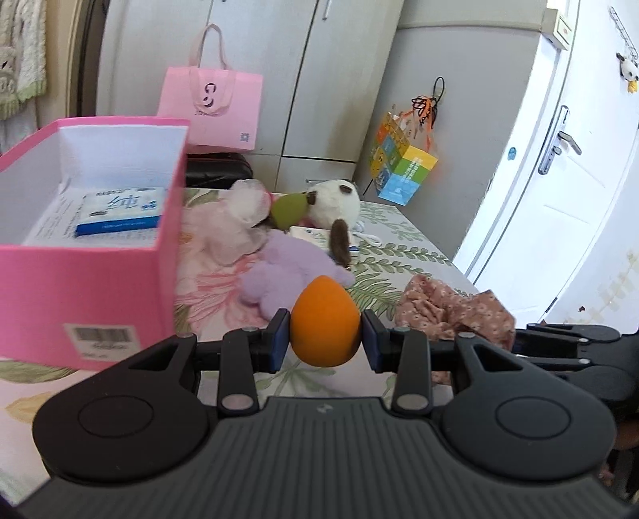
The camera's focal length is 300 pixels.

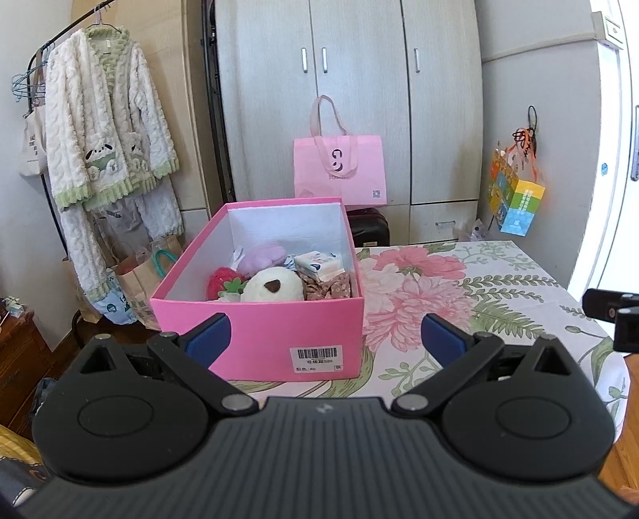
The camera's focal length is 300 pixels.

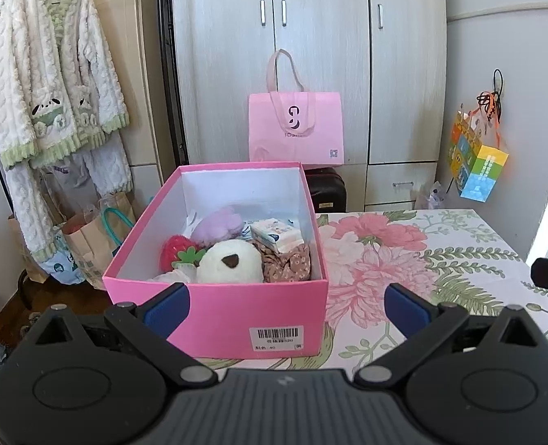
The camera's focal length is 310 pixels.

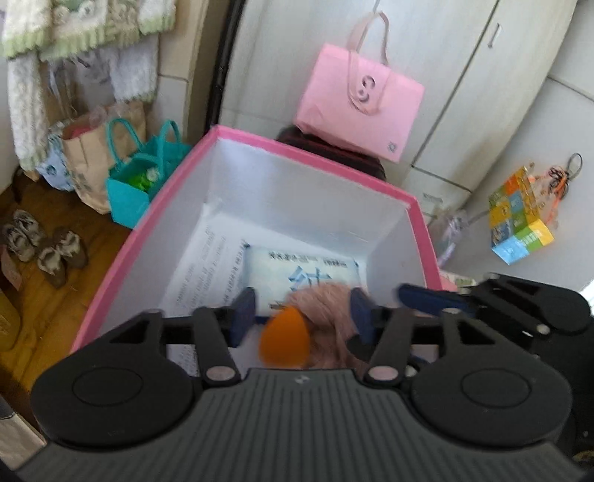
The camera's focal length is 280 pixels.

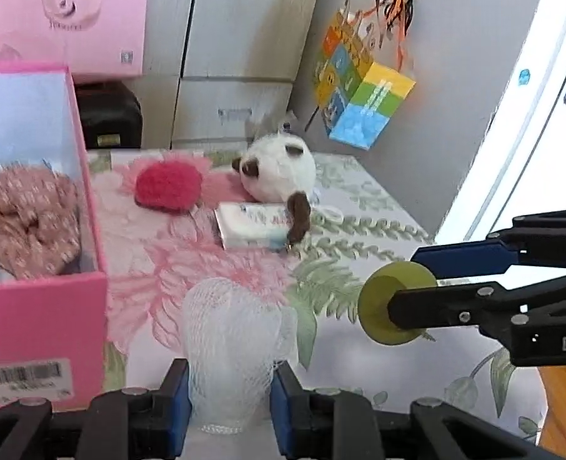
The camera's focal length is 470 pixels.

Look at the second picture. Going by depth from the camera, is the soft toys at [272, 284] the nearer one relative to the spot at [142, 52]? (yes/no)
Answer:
yes
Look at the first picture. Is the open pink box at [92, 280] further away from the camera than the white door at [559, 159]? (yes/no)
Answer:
no
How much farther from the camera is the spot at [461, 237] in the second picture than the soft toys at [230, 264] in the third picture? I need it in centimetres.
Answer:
94.5 cm
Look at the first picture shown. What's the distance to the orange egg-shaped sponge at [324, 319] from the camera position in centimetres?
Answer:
12.8 cm
